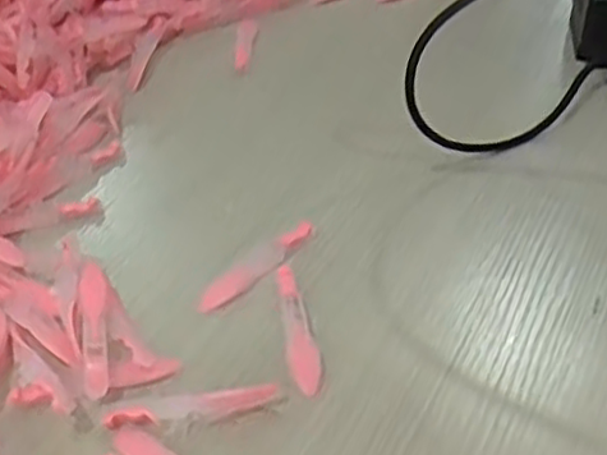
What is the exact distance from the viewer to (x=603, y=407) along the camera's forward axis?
36.1cm

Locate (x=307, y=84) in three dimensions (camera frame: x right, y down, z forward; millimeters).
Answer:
(3, -103, 610)

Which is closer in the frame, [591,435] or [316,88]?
[591,435]

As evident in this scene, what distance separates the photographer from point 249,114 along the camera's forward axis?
58.3 cm

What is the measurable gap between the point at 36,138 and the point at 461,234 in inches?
10.47

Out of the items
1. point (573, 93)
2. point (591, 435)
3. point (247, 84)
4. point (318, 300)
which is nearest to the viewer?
point (591, 435)

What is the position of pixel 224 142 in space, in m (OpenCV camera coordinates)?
(-0.053, -0.057, 0.562)

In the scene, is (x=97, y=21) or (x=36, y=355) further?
(x=97, y=21)

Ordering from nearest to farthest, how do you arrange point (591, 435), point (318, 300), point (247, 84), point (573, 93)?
point (591, 435) → point (318, 300) → point (573, 93) → point (247, 84)

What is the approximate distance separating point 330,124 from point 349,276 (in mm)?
157

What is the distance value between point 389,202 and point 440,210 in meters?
0.029

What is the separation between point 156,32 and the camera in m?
0.642

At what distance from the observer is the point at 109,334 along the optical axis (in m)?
0.395

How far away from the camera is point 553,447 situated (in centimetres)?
35.1

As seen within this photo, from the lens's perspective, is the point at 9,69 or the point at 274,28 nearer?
the point at 9,69

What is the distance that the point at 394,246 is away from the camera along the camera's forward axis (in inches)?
17.88

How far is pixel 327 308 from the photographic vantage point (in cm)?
41.1

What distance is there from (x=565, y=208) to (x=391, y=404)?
17.2 centimetres

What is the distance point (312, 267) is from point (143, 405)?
11.7 centimetres

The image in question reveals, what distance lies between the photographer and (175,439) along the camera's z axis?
1.169ft

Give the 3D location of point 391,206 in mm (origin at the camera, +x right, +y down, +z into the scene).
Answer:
(50, -12, 482)

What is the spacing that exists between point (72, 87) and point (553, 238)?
330mm

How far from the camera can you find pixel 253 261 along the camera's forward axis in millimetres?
442
